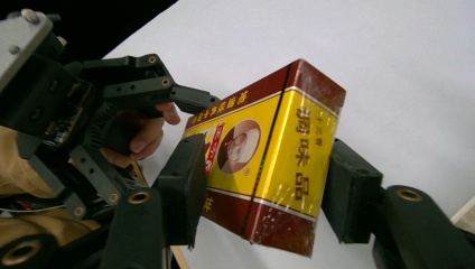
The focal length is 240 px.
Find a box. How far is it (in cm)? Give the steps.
Position in the image: (268, 127)
Endpoints: (238, 234), (273, 73)
Span in pixels = √((273 - 238)² + (234 - 73)²) = 165 px
Actual span ≈ 5.9 cm
Distance = focal length · actual span / span in pixels = 240 · 5.9 / 165 = 8.6 cm
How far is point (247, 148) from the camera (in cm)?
8.4
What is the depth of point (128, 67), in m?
0.168
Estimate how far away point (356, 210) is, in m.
0.071
